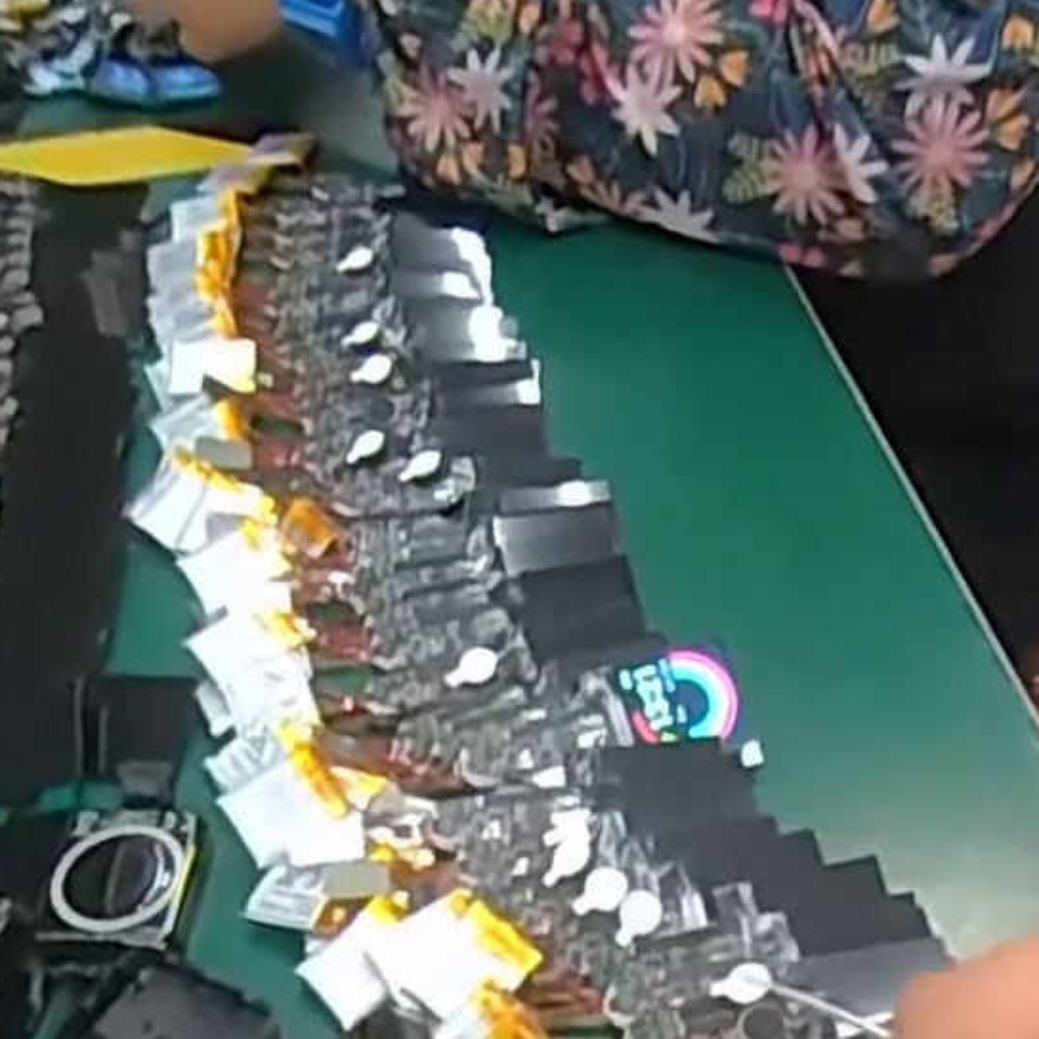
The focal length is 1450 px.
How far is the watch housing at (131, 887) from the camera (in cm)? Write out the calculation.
Endpoints: (48, 876), (194, 876)
Physical size ≈ 3.3 cm
Apparent size = 194 − 48 = 146 px
Depth = focal length × physical size / apparent size = 1450 × 3.3 / 146 = 32.8 cm
